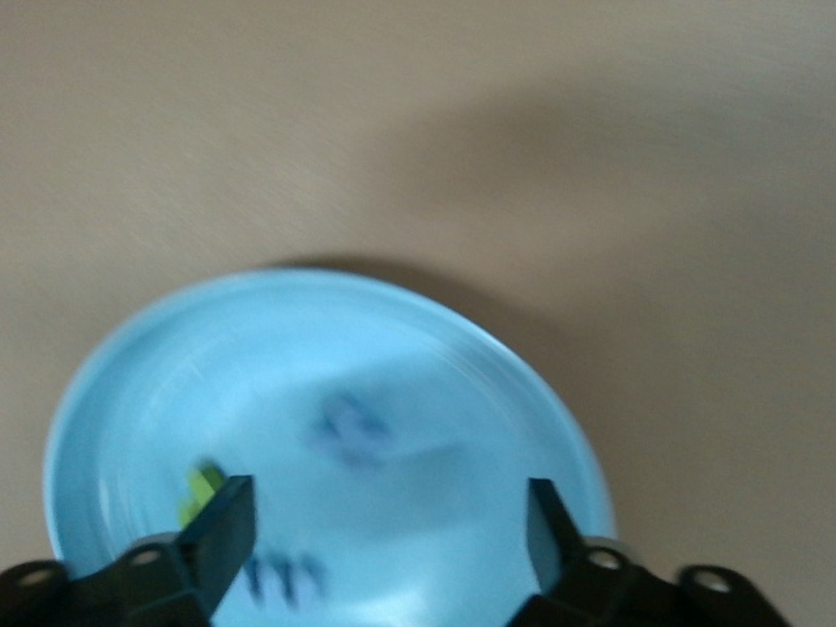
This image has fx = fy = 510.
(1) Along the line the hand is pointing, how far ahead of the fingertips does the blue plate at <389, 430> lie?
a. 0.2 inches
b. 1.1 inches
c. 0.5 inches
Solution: b
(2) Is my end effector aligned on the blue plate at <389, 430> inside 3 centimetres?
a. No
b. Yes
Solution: b
